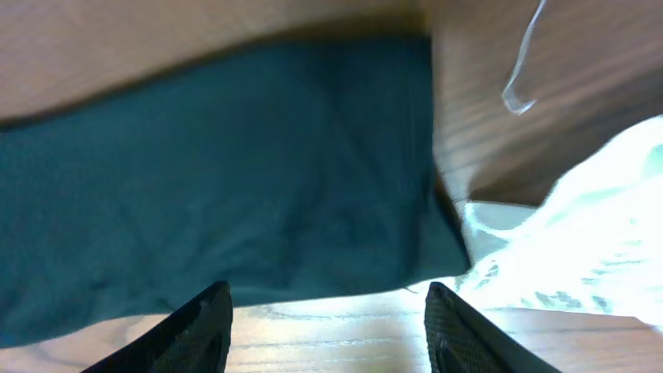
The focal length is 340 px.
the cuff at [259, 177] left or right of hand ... left
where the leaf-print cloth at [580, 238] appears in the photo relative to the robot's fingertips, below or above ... above
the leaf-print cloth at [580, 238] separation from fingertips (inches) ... 4.5
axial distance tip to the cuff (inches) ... 3.5
